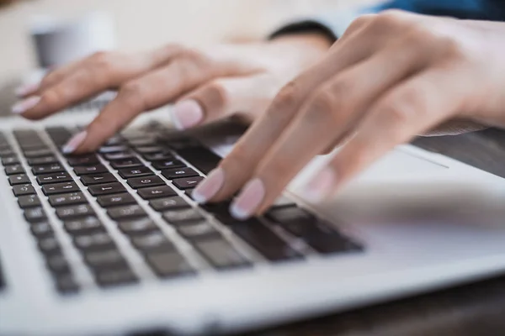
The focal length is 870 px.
Prompt: Say the depth of the surface at column 375, row 152.
Response: 0.358 m.

Prompt: Camera-to-surface at column 300, row 149 range?
Response: 0.379 m.

Prompt: Report the depth value at the keyboard key at column 220, row 254.
Response: 0.324 m.

Prompt: What's the camera's distance to the surface at column 403, row 91?
Response: 0.366 m.

Prompt: Checking: how far is the surface at column 497, row 49 from my camera right now?
Response: 0.389 m.

